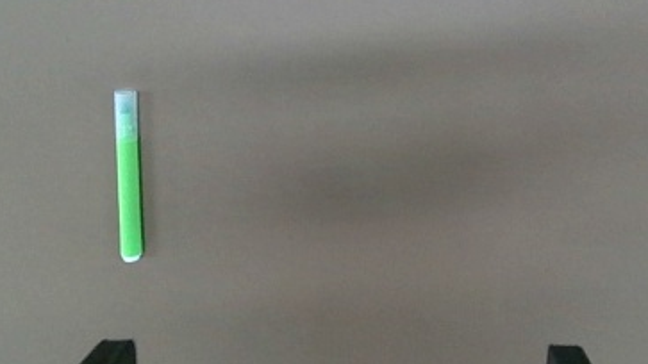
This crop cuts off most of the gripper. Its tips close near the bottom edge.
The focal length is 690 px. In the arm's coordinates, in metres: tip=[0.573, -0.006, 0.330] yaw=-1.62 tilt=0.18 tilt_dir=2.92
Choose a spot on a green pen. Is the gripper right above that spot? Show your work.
Green pen: pixel (125, 107)
Spot straight below the gripper: (387, 58)
Gap right in the image ≈ -0.191 m
Gap up in the image ≈ -0.032 m
Image right, in the arm's axes = (cos(yaw), sin(yaw)) = (cos(-1.62), sin(-1.62)) = (-0.049, -0.999)
Image up, in the arm's axes = (-sin(yaw), cos(yaw)) = (0.999, -0.049)
Move = gap right · image right + gap up · image up = -0.191 · (-0.049, -0.999) + (-0.032) · (0.999, -0.049) = (-0.023, 0.192) m
New position = tip + move = (0.573, -0.006) + (-0.023, 0.192) = (0.550, 0.186) m
Distance to move = √((-0.023)² + 0.192²) = 0.193 m
Lined up (within 0.02 m)? 0.193 ≥ 0.02, so no
